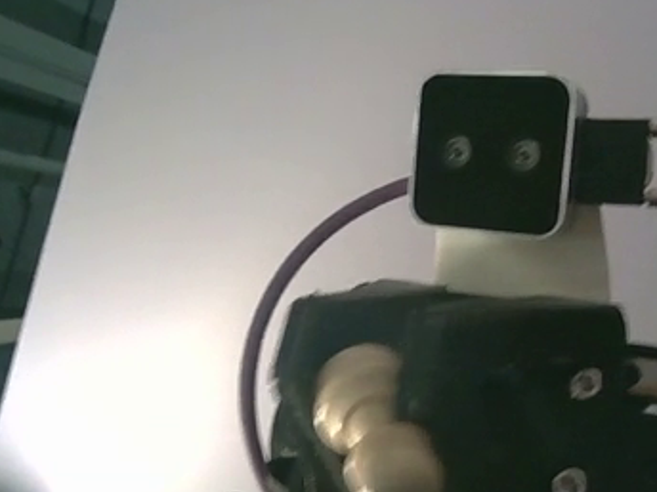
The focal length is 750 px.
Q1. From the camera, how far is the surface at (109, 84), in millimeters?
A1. about 859 millimeters

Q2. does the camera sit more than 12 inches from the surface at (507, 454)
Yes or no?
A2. no

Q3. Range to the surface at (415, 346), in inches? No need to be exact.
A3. about 4 inches

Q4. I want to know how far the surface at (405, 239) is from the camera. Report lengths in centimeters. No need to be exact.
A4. about 74 centimeters

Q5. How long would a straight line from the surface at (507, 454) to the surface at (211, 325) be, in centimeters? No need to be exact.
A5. about 68 centimeters

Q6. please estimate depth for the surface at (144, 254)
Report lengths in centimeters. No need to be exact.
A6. about 84 centimeters

